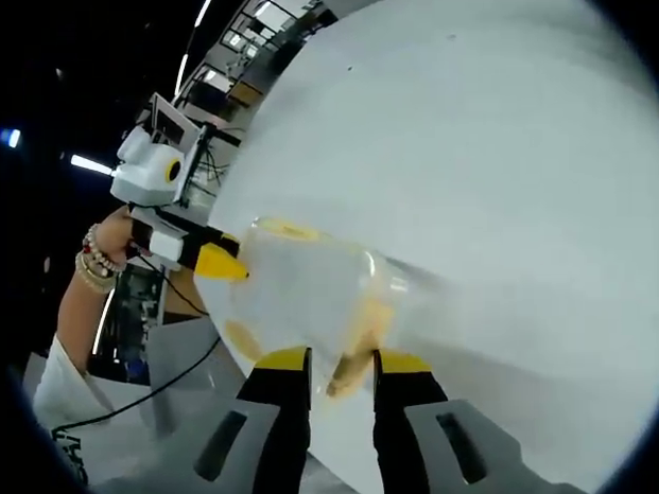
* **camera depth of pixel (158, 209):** 19.2 centimeters
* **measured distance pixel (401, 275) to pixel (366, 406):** 12.2 centimeters
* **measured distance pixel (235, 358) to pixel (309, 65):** 78.4 centimeters
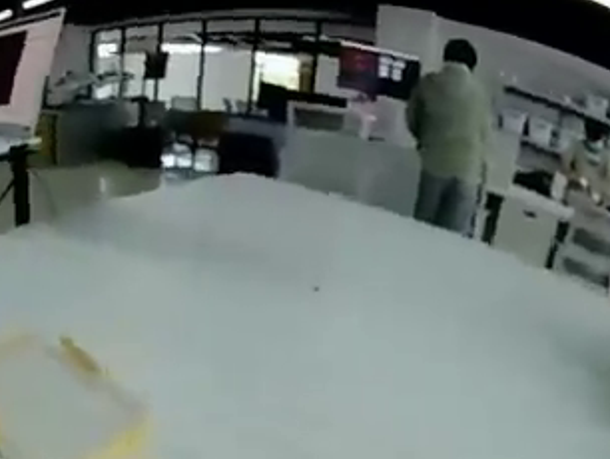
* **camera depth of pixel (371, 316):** 53.0 centimeters
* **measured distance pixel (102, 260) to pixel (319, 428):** 39.0 centimeters
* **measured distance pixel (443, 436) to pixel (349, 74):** 330.4 centimeters
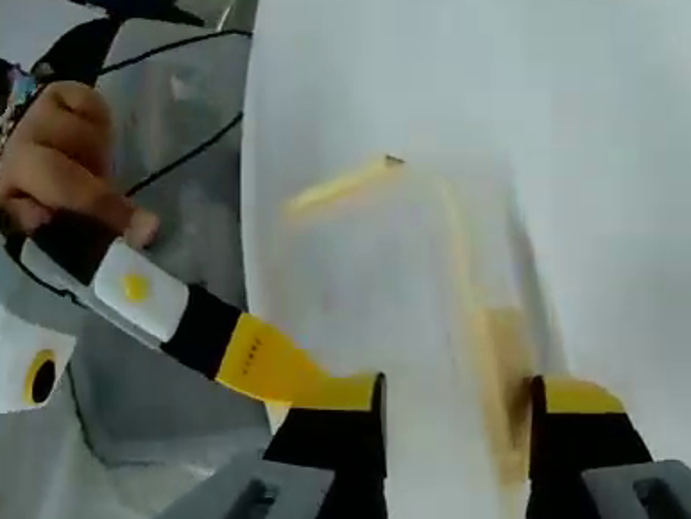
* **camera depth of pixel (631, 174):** 13.0 centimeters
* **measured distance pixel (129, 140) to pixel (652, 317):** 41.5 centimeters
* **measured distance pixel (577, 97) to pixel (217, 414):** 35.3 centimeters
